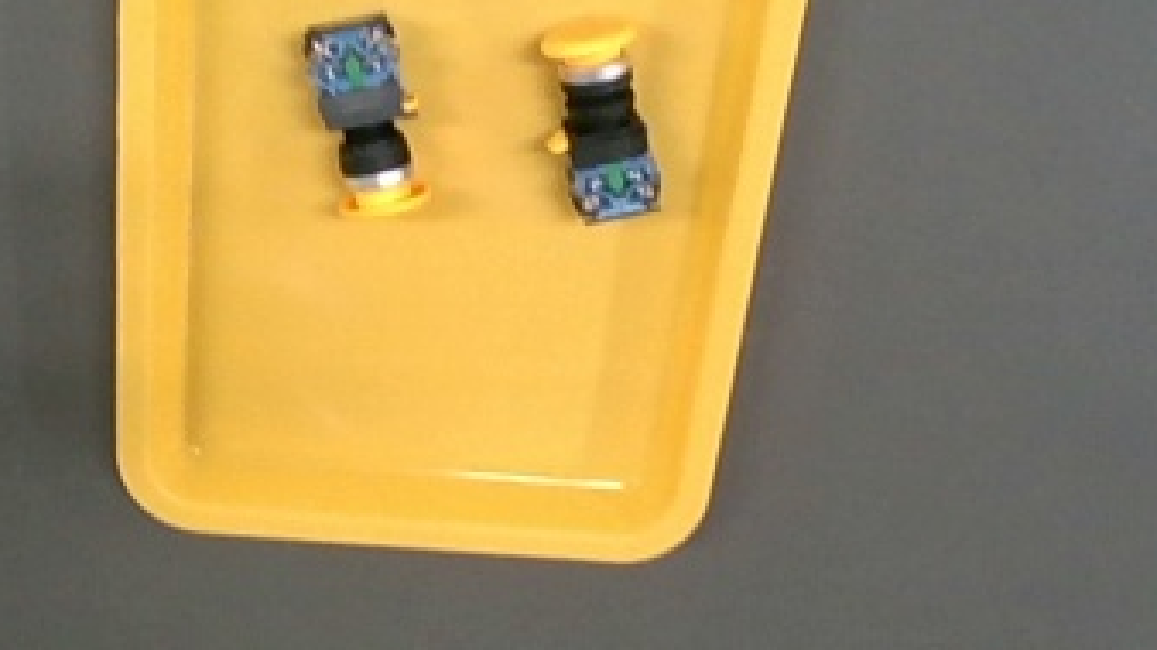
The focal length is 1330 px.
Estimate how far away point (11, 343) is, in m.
0.595
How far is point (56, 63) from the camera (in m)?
0.548
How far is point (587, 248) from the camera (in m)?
0.586
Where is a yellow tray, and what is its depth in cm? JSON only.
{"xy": [480, 371], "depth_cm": 60.7}
